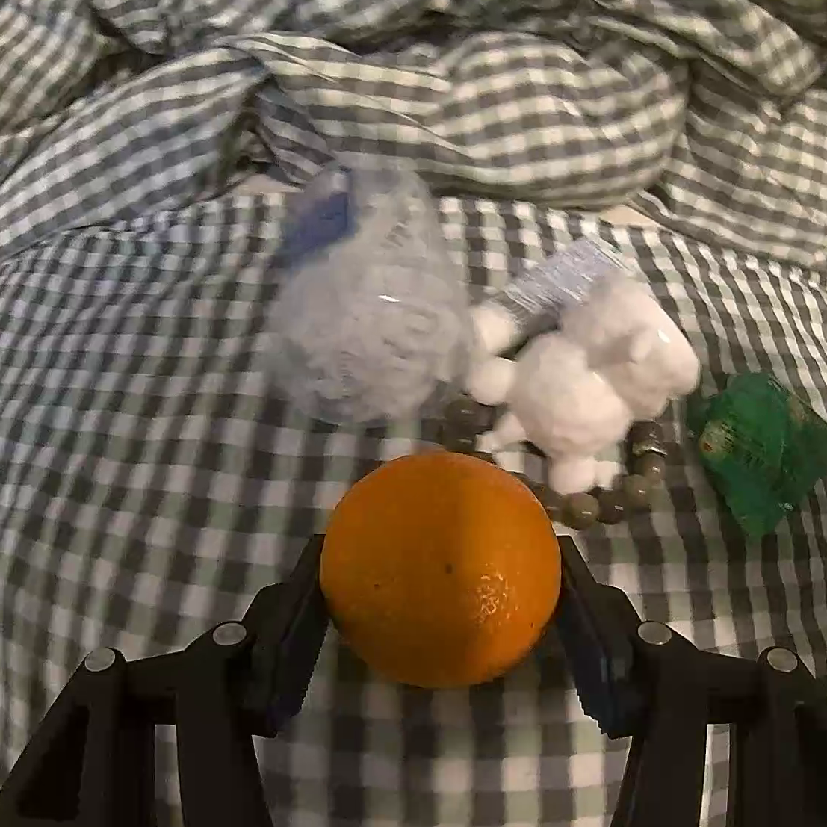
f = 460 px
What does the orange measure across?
Roughly 5 centimeters

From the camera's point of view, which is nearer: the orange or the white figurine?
The orange

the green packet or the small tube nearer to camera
The green packet

